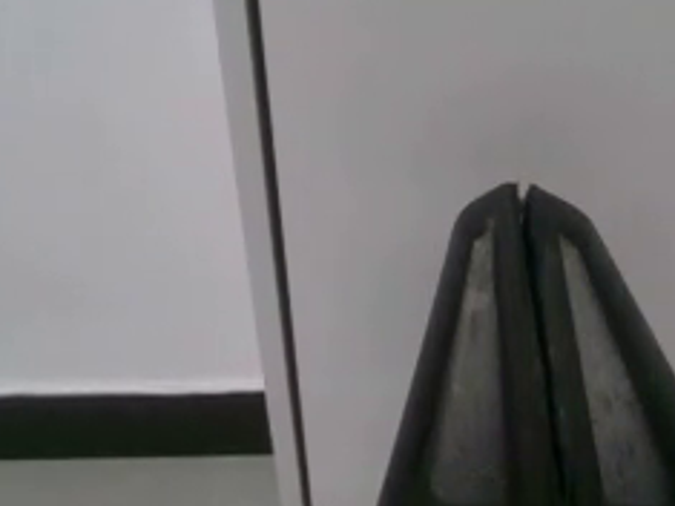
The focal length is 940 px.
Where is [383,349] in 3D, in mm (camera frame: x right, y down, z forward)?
(14, 28, 279)

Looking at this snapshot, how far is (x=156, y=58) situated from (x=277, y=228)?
1.082 ft

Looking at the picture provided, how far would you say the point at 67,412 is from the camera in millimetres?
725

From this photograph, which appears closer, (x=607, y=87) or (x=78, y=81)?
(x=607, y=87)

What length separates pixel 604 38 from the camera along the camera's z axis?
0.219m

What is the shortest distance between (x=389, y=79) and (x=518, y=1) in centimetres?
3.5

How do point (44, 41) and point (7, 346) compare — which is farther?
point (7, 346)

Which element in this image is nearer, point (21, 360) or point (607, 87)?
point (607, 87)

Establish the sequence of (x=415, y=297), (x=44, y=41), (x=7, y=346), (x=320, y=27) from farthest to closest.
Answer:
(x=7, y=346) > (x=44, y=41) > (x=415, y=297) > (x=320, y=27)

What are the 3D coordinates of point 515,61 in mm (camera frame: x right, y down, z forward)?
(43, -46, 222)

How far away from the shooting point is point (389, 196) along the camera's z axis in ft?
0.802

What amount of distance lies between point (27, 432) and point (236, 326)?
0.635ft

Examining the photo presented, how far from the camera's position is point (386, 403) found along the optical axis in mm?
293

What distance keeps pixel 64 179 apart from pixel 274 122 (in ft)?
1.344

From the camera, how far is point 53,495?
29.04 inches

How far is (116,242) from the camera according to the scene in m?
0.636

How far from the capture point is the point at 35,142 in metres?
0.591

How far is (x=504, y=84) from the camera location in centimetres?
22.6

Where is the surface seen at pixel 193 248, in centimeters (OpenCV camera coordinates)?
(-9.3, -0.3, 63.5)

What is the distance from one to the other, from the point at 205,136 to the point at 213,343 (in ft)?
0.565

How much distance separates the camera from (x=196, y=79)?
1.828 feet

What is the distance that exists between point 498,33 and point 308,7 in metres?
0.044

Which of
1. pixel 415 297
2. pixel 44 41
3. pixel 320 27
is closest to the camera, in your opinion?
pixel 320 27
